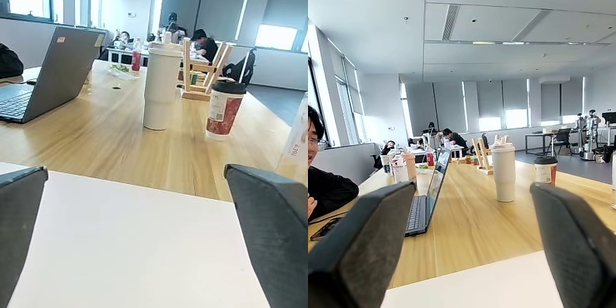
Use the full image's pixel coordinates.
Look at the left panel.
Estimate depth: the spot at pixel column 247, row 216. Use centimeters.
8.8 centimetres
Give me the direct distance from the spot at pixel column 15, row 228 to the spot at pixel column 30, row 206. Use centimeters.
1.3 centimetres
How much distance separates the camera from the spot at pixel column 126, row 139 in centimeters?
59.7 centimetres
What distance is there between the spot at pixel column 2, row 220 and the spot at pixel column 257, row 200 in centimeters?
7.6 centimetres
Estimate the distance from the camera to the spot at pixel column 15, row 228. Use centimeters.
7.3 centimetres
What distance is the spot at pixel column 2, row 220 from the camera at in centimeters?
6.6 centimetres
The spot at pixel column 257, row 200 — depth in centimeters?
8.1 centimetres
Report the point-to-point distance between the spot at pixel column 247, row 216 and the spot at pixel column 24, row 229. Use centimeters.
7.5 centimetres
